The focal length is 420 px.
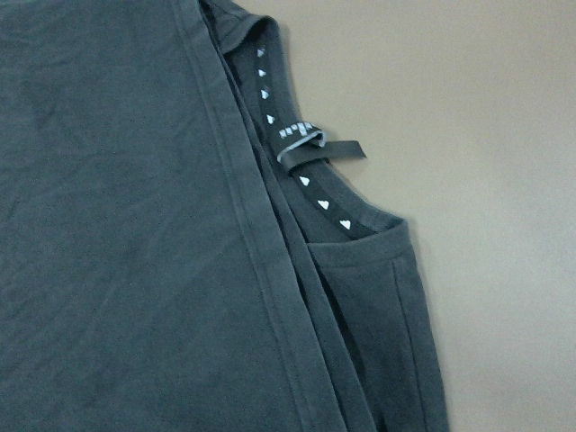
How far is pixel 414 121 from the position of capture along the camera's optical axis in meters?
0.275

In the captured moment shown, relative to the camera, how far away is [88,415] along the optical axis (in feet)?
0.733

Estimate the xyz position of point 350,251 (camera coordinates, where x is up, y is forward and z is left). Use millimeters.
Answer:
(-21, 236, -35)

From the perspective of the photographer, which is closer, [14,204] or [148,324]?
[148,324]

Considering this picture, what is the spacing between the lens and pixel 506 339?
21.8 centimetres

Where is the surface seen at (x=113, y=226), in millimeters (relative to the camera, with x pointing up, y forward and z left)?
(-7, 267, 113)

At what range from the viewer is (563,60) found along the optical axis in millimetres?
273

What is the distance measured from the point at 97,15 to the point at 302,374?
32.3 centimetres

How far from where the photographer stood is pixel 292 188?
264 millimetres

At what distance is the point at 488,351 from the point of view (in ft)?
0.715

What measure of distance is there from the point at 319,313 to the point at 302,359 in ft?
0.085

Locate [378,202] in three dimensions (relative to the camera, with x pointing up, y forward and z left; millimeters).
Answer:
(8, 259, -56)

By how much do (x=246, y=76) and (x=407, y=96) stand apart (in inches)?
4.55

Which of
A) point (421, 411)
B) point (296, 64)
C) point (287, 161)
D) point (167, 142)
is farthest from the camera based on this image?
point (296, 64)

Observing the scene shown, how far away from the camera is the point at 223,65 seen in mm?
300

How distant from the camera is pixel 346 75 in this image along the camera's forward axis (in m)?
0.296

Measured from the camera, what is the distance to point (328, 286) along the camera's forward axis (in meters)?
0.239

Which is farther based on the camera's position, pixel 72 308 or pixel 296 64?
pixel 296 64

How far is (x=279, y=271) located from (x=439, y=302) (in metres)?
0.091

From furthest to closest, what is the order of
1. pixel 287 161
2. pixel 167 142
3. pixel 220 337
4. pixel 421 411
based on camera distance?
pixel 167 142, pixel 287 161, pixel 220 337, pixel 421 411

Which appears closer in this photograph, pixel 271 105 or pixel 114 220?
pixel 114 220

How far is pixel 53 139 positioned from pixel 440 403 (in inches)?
11.77

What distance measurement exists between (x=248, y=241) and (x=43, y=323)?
0.133m
